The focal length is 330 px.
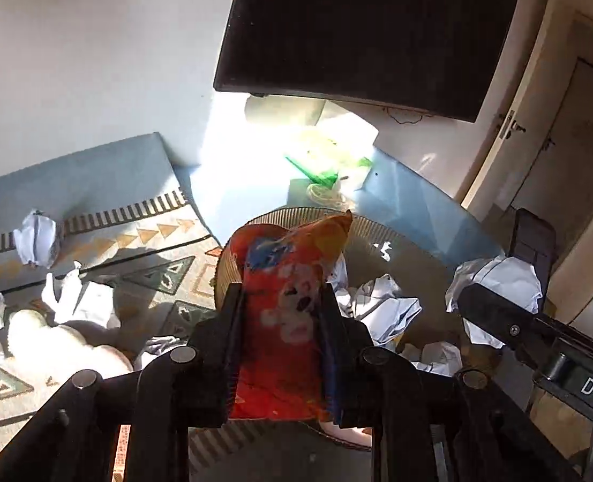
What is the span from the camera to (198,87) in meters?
0.404

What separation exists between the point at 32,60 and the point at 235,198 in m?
0.328

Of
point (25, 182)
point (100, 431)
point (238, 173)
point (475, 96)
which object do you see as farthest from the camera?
point (475, 96)

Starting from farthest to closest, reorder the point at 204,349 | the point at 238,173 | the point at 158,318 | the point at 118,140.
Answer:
the point at 238,173 → the point at 118,140 → the point at 158,318 → the point at 204,349

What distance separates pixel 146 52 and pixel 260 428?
414mm

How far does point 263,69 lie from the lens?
1.095 feet

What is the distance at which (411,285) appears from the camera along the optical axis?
0.343m

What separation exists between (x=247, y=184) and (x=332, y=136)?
19.3cm

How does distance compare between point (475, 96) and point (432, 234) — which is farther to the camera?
point (475, 96)

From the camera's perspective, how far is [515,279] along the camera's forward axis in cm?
15.6

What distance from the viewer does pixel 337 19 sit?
1.131 feet

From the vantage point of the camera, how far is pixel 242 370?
100 mm

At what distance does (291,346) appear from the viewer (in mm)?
102

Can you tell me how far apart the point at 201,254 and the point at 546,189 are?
3946 mm

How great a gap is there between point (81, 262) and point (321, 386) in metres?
0.294

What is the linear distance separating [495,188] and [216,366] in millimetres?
2306

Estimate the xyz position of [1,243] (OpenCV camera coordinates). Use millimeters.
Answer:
(-316, 13, 249)

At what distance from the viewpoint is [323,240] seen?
0.422 feet

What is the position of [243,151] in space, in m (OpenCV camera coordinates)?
(-0.089, -0.151, 0.536)

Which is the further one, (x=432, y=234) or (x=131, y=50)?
(x=432, y=234)

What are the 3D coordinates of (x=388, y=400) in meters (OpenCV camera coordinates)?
(0.021, 0.036, 0.065)

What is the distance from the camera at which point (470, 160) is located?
1.576 m

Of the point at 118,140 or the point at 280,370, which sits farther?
the point at 118,140
